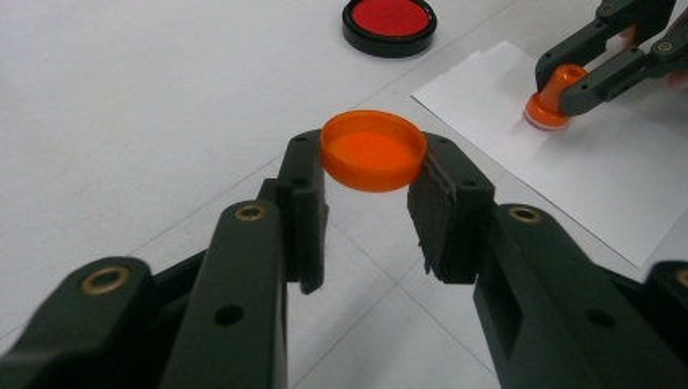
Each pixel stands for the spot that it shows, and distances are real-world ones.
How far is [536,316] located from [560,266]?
0.011 m

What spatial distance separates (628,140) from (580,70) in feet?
0.185

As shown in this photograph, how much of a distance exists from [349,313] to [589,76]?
0.174 m

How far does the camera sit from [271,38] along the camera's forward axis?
0.256 meters

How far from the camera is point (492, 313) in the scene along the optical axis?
0.078 metres

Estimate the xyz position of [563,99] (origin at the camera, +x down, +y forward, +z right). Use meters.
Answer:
(-0.052, 0.190, 0.119)

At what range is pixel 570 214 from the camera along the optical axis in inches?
7.07

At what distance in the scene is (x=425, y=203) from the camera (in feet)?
0.327

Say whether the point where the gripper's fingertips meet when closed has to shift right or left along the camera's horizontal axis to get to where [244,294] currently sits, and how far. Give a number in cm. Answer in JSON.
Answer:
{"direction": "left", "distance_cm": 2.1}

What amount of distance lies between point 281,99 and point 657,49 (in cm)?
20.1

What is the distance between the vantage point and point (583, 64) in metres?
0.204

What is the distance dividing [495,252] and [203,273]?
60 millimetres

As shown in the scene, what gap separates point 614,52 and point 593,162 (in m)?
0.121

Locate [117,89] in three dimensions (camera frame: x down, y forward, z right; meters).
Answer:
(-0.066, 0.219, -0.142)

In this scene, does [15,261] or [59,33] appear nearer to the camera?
[15,261]

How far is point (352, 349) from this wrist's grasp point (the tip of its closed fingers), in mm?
74

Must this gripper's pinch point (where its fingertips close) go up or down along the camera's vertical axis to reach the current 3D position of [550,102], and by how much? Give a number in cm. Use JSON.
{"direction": "up", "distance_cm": 4.9}

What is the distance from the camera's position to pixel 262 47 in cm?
24.9

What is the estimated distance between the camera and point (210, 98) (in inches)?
8.60

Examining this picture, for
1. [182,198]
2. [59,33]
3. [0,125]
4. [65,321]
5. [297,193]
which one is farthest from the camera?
[59,33]

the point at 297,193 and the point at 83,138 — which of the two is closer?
the point at 297,193

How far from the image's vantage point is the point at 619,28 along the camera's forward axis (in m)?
0.201

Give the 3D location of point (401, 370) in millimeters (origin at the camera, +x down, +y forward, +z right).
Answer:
(69, 137, 22)

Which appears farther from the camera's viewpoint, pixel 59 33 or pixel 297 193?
pixel 59 33

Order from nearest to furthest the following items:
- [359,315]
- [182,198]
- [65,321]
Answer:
[65,321] < [359,315] < [182,198]

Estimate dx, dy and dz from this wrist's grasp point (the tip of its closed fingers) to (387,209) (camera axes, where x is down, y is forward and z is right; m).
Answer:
(0.012, 0.070, 0.017)

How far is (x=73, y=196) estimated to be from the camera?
6.89 inches
